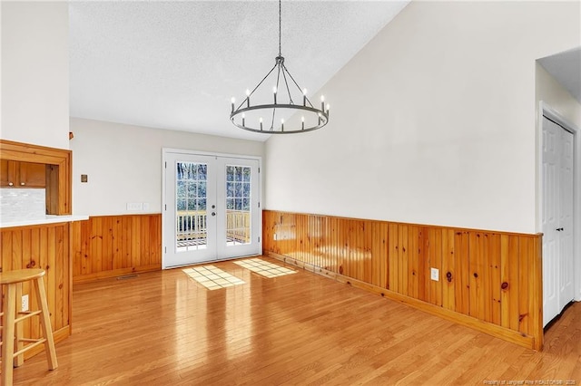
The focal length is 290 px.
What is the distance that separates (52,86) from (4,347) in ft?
6.30

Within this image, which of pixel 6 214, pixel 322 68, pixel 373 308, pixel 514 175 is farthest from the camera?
pixel 322 68

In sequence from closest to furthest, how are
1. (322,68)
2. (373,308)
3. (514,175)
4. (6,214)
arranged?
(6,214) → (514,175) → (373,308) → (322,68)

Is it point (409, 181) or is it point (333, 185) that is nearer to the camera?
point (409, 181)

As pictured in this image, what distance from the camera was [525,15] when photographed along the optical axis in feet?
7.95

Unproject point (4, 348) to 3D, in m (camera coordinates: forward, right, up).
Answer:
(1.74, -1.73, -0.94)

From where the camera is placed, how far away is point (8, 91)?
204cm

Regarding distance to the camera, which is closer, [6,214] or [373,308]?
[6,214]

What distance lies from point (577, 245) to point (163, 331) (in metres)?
4.52

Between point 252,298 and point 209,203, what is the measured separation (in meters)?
2.34

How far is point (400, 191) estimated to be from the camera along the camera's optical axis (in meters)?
3.37

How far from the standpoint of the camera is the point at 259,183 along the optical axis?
235 inches

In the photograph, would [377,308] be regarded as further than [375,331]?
Yes

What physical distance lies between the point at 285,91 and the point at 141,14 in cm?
210

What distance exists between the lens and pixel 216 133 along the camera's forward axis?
17.6 feet

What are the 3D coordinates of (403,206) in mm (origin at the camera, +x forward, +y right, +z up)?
(3344, 1318, -154)

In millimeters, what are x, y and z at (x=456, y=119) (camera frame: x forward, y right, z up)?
(2865, 1656, 740)

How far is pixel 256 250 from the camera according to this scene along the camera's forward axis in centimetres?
595

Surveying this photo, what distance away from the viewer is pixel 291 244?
17.1 feet

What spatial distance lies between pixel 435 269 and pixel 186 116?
13.5ft

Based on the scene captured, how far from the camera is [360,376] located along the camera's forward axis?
1.99 meters

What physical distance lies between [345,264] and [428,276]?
1216mm

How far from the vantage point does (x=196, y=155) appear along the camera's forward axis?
5207 millimetres
